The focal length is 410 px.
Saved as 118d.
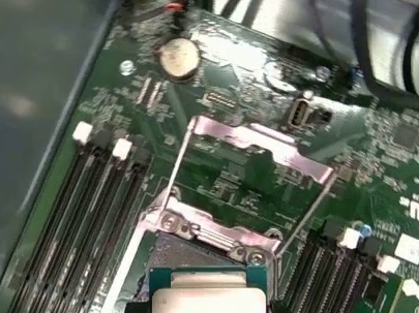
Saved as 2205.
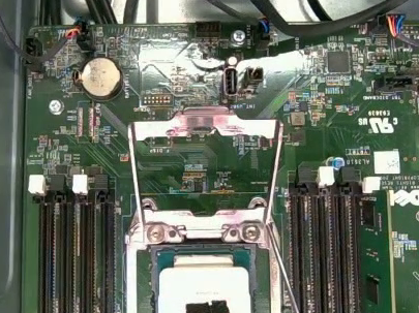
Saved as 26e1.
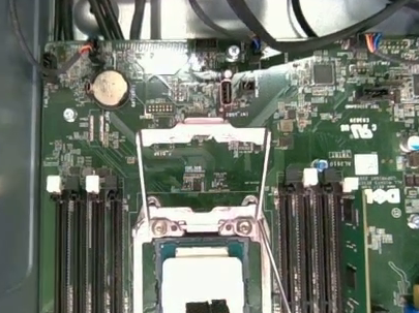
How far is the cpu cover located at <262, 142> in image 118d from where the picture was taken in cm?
Around 20.8cm.

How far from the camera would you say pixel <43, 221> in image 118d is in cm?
Around 20.4cm.

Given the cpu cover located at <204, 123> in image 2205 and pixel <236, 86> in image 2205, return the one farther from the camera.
Pixel <236, 86> in image 2205.

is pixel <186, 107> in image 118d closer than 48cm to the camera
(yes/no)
Yes.

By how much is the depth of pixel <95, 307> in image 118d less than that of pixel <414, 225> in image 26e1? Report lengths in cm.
3.4cm.

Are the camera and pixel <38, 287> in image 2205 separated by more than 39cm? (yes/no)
No.

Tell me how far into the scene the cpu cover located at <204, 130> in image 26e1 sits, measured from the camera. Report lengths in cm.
Around 23.3cm.

